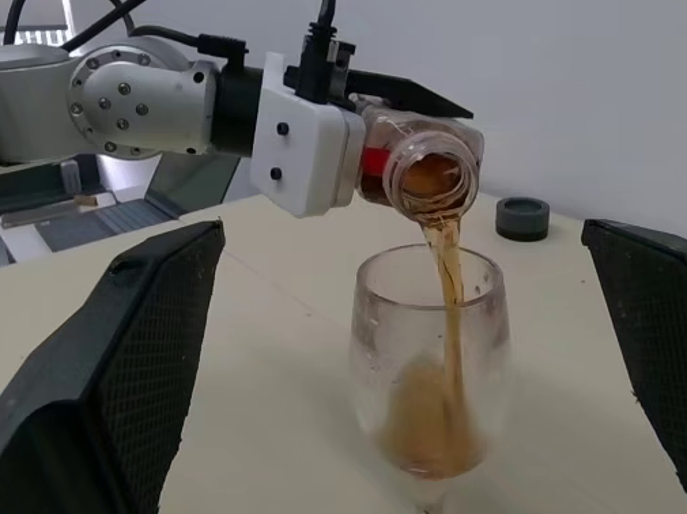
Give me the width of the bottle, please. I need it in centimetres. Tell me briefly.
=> In reality, the bottle is 4.9 centimeters wide.
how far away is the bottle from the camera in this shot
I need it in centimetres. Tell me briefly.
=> Relative to the camera, the bottle sits at a depth of 21.4 centimeters.
